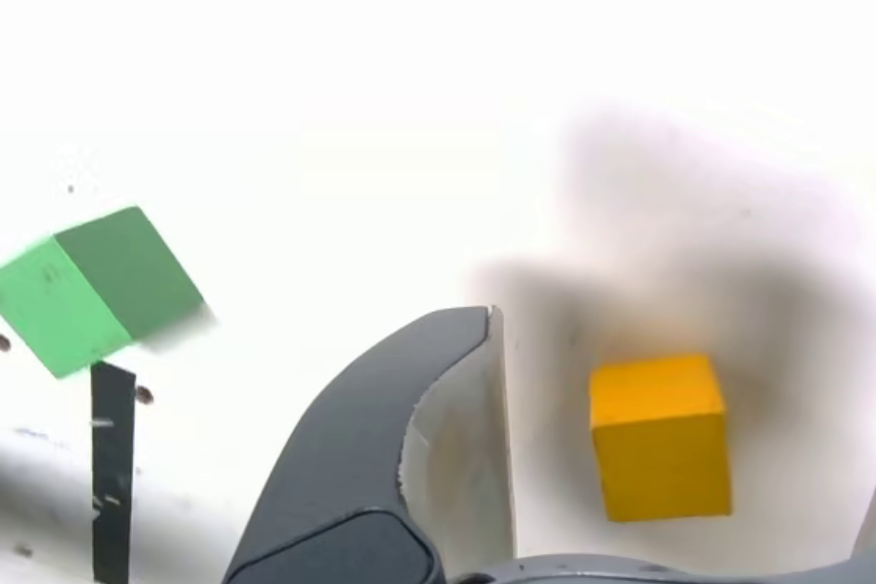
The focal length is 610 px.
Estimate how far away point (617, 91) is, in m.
0.179
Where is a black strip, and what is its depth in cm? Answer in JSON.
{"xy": [113, 385], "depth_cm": 26.2}
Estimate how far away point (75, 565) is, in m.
0.327
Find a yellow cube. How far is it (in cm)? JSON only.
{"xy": [659, 410], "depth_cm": 18.1}
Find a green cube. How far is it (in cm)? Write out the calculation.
Position in the image: (99, 285)
Edge pixels: (64, 230), (122, 347)
Span in pixels = √((122 - 64)² + (347 - 230)²) = 131 px
Physical span ≈ 3.9 cm
Depth = focal length · physical span / span in pixels = 610 · 3.9 / 131 = 18.2 cm
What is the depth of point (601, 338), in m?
0.217
